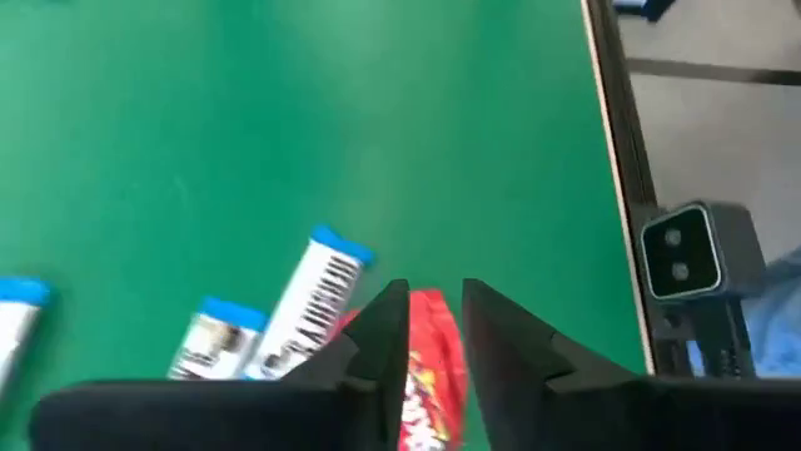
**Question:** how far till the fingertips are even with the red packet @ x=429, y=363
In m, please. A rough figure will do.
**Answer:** Approx. 0.06 m.

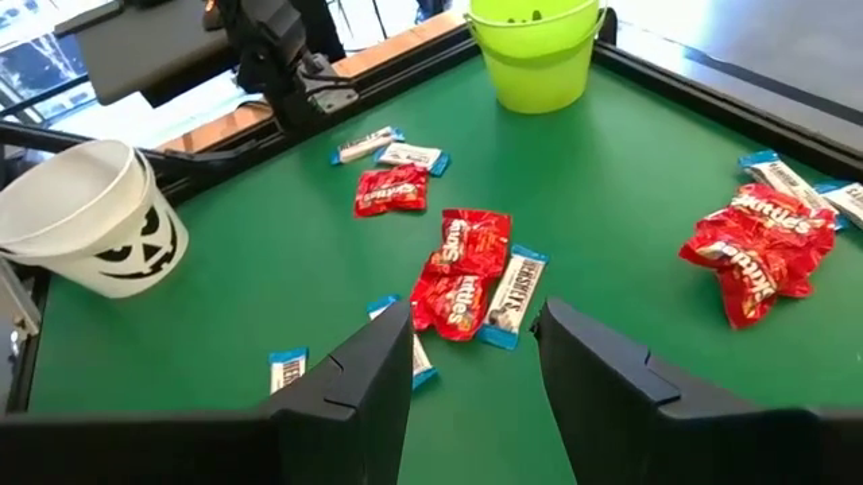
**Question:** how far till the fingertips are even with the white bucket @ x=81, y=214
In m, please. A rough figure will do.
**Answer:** Approx. 0.27 m.

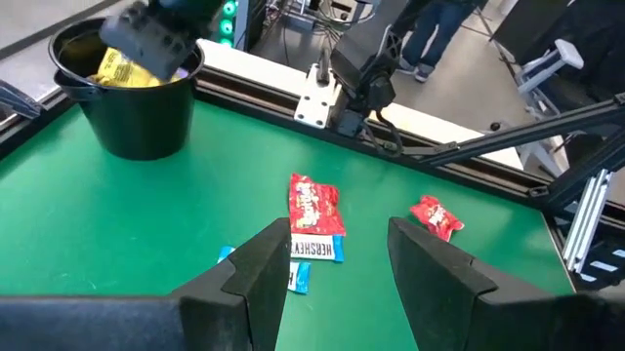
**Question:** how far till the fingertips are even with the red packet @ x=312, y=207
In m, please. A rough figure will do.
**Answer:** Approx. 0.26 m.

